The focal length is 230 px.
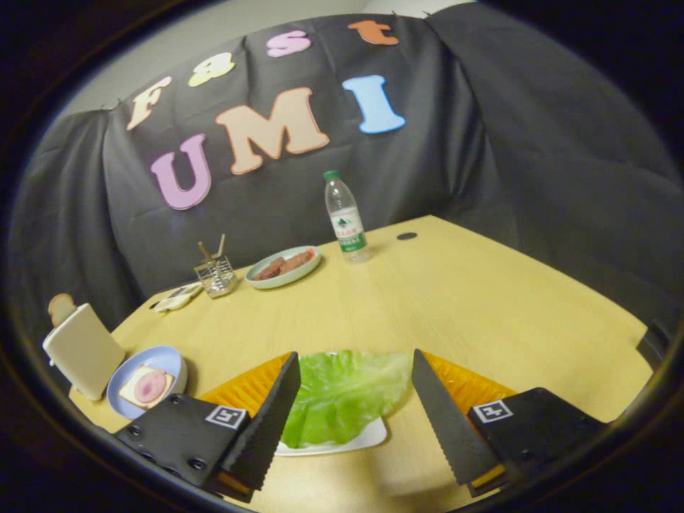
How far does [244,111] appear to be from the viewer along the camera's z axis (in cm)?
69.2

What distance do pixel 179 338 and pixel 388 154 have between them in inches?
35.74

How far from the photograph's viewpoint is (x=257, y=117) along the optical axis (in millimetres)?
708

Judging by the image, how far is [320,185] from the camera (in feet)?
2.70

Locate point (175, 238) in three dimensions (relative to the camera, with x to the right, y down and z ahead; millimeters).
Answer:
(-734, -98, 842)

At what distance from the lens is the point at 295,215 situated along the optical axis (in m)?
0.86

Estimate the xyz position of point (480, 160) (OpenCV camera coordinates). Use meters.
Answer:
(0.529, -0.438, 0.726)

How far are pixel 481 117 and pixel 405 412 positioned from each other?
42.09 inches

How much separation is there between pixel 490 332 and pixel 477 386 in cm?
16.1

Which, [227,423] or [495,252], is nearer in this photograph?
[227,423]

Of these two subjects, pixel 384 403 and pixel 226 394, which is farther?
pixel 384 403

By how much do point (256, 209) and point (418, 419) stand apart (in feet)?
2.88

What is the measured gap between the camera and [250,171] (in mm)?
785

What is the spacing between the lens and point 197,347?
1.147 feet

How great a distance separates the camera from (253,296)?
1.704 ft

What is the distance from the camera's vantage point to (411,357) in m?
0.21

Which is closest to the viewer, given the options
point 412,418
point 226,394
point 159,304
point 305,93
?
point 226,394

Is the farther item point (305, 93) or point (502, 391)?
point (305, 93)

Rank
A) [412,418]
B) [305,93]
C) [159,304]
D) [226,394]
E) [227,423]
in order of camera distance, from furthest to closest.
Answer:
[305,93]
[159,304]
[412,418]
[226,394]
[227,423]

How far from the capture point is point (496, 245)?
41.1 centimetres

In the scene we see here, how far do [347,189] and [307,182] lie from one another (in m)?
0.37

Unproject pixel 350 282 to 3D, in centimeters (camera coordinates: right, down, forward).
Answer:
(1.6, 5.9, 45.0)

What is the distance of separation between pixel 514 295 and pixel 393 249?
0.34m
